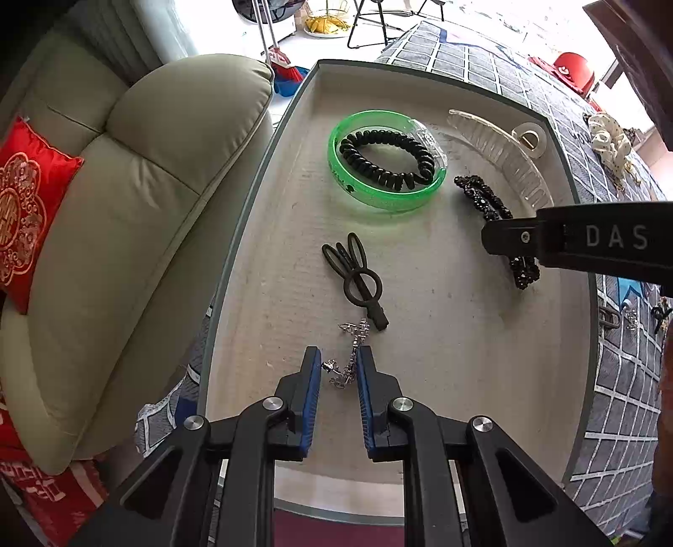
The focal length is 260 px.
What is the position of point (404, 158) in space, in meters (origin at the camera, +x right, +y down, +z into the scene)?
(0.044, -0.088, 0.158)

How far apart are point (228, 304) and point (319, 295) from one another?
0.048 metres

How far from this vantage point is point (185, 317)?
0.478 metres

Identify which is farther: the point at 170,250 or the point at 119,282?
the point at 170,250

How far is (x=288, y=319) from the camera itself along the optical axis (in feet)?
0.445

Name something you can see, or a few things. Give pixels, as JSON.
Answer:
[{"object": "silver chain", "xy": [348, 373]}]

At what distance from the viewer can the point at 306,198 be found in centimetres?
15.3

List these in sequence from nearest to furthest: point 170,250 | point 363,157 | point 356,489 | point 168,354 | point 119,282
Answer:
1. point 356,489
2. point 363,157
3. point 119,282
4. point 170,250
5. point 168,354

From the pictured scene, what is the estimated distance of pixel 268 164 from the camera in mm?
130

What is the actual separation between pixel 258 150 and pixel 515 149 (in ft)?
1.286

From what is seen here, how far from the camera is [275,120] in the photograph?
0.890 metres

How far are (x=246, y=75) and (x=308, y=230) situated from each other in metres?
0.340

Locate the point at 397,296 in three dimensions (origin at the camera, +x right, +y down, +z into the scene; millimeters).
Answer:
(31, 5, 137)

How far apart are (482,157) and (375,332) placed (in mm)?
157

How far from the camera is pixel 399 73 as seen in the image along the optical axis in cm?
15.4

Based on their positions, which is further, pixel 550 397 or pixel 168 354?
pixel 168 354

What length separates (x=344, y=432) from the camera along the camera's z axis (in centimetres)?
12.2

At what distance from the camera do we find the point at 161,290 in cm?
37.6
